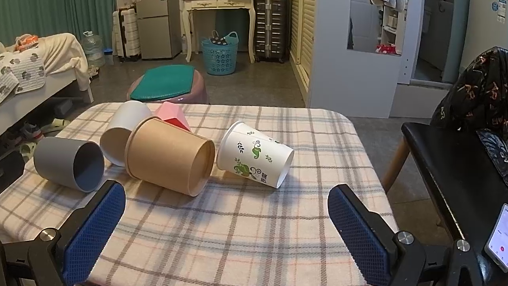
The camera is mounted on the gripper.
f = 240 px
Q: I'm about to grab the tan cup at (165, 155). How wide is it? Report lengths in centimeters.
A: 7.4 centimeters
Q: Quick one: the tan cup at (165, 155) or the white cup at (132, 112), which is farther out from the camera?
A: the white cup
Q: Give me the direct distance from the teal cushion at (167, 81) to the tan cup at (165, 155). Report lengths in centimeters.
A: 54.6 centimeters
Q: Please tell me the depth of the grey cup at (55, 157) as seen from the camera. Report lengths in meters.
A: 0.264 meters
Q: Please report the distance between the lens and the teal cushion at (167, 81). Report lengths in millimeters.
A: 776 millimeters
